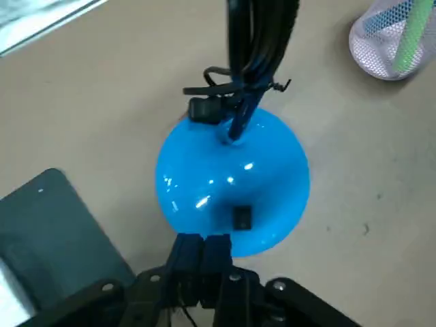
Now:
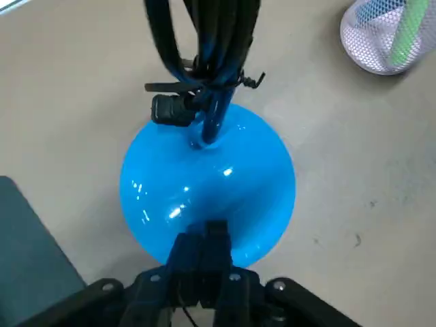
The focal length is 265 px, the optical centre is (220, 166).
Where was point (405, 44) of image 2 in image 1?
[407, 53]
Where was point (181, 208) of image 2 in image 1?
[208, 198]
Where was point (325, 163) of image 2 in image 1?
[336, 160]
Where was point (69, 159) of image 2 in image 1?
[109, 154]
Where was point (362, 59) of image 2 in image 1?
[369, 66]
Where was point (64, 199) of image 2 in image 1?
[105, 189]
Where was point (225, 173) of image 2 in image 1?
[247, 167]
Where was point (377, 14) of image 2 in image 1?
[382, 27]
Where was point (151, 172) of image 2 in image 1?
[182, 165]
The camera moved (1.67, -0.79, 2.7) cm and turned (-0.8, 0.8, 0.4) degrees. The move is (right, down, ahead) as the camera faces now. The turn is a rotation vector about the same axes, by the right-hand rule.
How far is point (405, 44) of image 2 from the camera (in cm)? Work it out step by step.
Match in image 1: (407, 53)
Lens distortion: small
Corrected for the turn = (407, 53) rotated by (0.8, -0.8, -0.4) degrees = (402, 48)
Parallax in y = 48 - 44 = 4 px, too small to triangulate
Depth by eye ~ 22.0 cm
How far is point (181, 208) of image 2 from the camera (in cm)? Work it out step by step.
Match in image 1: (208, 198)
Lens distortion: small
Corrected for the turn = (208, 198) rotated by (0.8, -0.8, -0.4) degrees = (205, 194)
Parallax in x = 205 - 181 = 24 px
Pixels from centre = 205 - 220 = -15 px
Depth = (focal length * move right - pixels from centre * move ahead) / parallax = (265 * 1.67 - (-15) * 2.7) / 24 = (442.55 - (-40.5)) / 24 = 483.05 / 24 = 20.1 cm
